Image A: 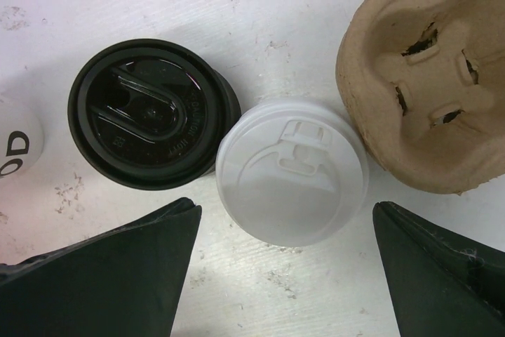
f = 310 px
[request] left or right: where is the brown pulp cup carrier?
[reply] Right.
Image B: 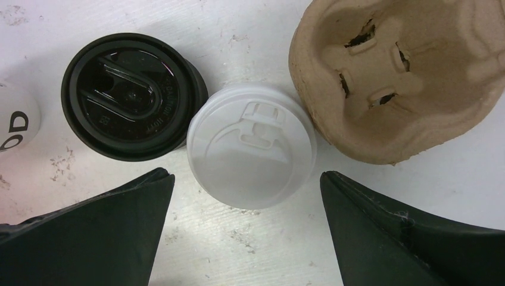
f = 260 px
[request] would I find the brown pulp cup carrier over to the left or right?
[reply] Right.
